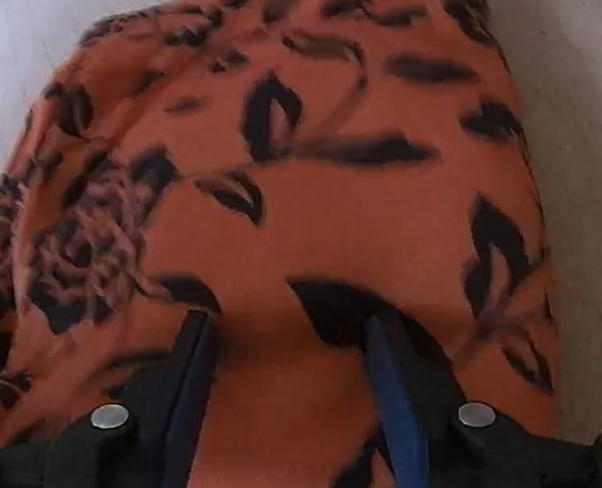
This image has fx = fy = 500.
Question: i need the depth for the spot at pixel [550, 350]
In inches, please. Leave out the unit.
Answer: 4.3

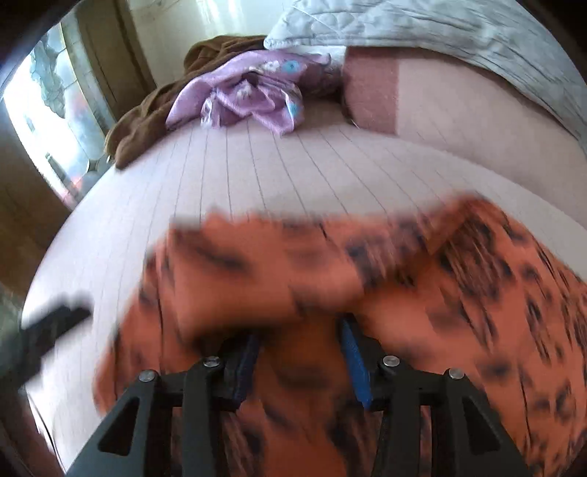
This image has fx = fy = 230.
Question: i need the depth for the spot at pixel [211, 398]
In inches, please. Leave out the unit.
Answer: 2.3

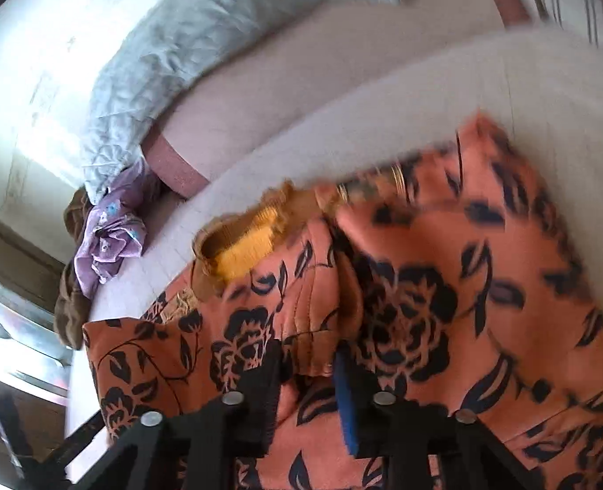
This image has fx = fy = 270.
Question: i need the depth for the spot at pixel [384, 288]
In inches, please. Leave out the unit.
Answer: 4.8

